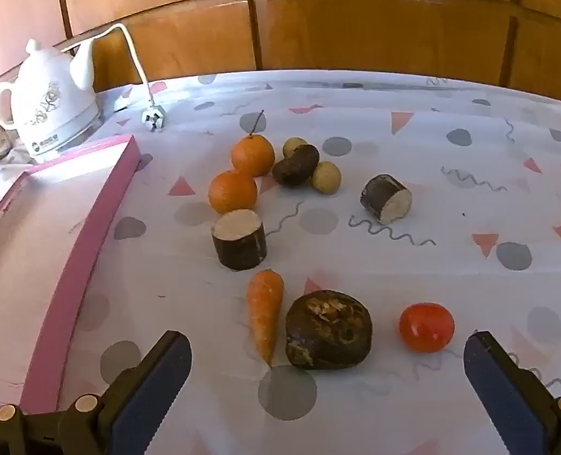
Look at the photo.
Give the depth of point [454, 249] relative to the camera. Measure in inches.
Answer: 8.6 in
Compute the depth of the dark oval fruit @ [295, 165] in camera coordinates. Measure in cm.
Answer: 27.3 cm
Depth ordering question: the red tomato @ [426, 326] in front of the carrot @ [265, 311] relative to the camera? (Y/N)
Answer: Y
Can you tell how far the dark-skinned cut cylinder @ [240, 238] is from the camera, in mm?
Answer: 210 mm
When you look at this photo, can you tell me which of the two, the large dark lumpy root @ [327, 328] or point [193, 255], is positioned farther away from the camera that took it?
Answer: point [193, 255]
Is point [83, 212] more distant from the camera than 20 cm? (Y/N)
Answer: Y
